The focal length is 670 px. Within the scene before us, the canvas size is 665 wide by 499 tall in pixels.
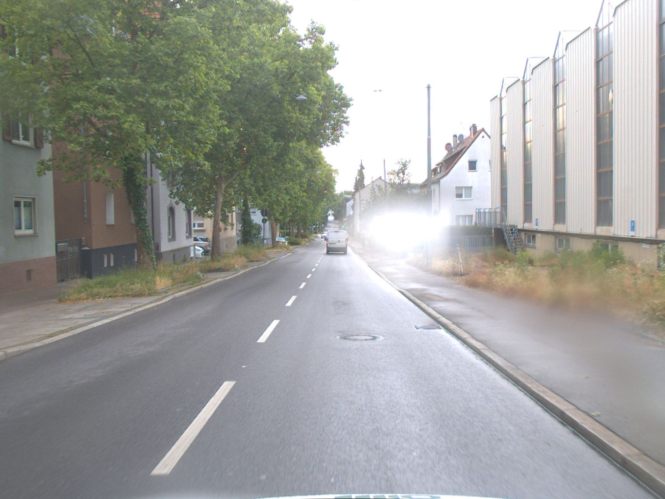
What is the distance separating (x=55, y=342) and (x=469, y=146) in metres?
63.1

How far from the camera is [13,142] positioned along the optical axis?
24323mm

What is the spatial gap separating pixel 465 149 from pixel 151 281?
178ft

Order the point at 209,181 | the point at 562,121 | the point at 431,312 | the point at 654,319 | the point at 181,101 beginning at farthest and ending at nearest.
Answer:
the point at 209,181 > the point at 562,121 > the point at 181,101 > the point at 431,312 > the point at 654,319

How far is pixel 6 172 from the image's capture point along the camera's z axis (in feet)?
77.9

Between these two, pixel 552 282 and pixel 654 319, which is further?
pixel 552 282

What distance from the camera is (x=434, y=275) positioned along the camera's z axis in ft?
92.5

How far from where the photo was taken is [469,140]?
72.8 metres

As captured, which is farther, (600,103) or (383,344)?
(600,103)

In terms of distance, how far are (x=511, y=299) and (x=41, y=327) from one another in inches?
403

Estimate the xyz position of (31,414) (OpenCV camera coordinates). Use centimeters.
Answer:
(-276, 144, 625)

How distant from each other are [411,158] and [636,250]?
4551 cm

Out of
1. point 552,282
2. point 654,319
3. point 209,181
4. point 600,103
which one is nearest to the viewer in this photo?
point 654,319

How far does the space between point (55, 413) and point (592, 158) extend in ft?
93.5

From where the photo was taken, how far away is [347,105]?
48.7m

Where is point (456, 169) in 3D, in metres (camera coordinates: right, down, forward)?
(13.07, -8.03, 70.01)

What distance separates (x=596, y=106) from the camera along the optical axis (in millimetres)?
29694

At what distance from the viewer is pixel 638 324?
10137mm

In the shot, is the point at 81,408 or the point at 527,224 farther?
the point at 527,224

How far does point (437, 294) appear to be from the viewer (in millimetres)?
18486

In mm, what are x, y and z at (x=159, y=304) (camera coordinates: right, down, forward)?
(-4338, 1305, 16997)

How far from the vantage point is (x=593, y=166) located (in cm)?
3028

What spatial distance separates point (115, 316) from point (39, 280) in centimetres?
1373
